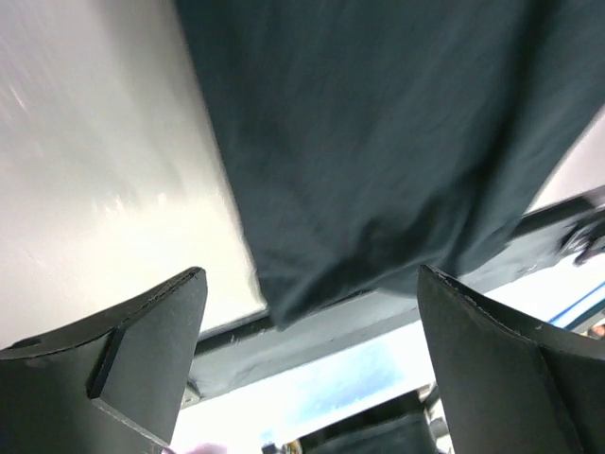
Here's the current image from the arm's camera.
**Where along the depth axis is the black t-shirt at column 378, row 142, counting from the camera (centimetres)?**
18.1

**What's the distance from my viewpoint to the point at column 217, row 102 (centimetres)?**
13.3

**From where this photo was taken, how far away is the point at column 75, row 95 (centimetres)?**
11.9

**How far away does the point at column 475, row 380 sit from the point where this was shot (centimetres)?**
9.5

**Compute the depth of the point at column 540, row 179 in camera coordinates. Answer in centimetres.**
25.1

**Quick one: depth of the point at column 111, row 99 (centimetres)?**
12.4

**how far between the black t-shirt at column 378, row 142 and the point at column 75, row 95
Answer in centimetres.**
12.7

